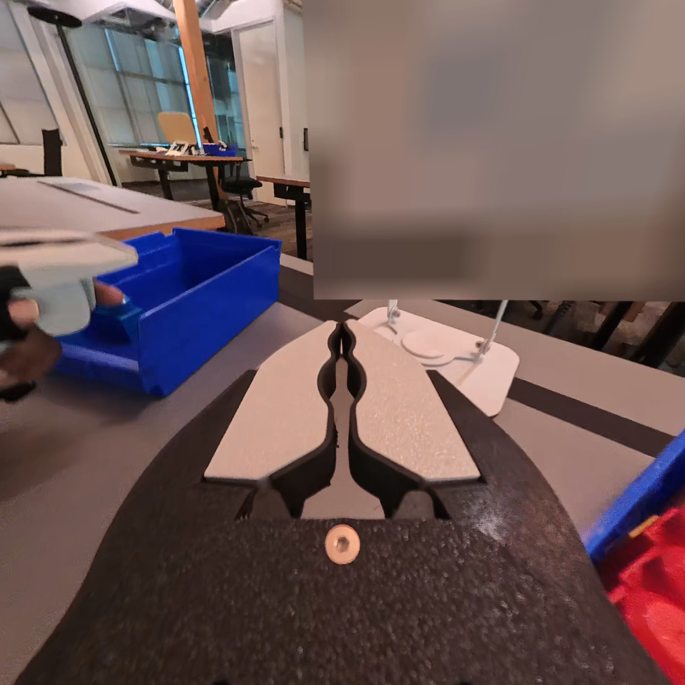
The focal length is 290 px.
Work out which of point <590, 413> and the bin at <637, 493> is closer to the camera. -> The bin at <637, 493>
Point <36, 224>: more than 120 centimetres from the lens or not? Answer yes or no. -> No
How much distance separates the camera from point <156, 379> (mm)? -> 285 millimetres
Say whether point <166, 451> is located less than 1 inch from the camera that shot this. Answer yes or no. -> No
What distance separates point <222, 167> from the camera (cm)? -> 345.7 centimetres
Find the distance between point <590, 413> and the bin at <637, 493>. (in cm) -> 22.7 centimetres
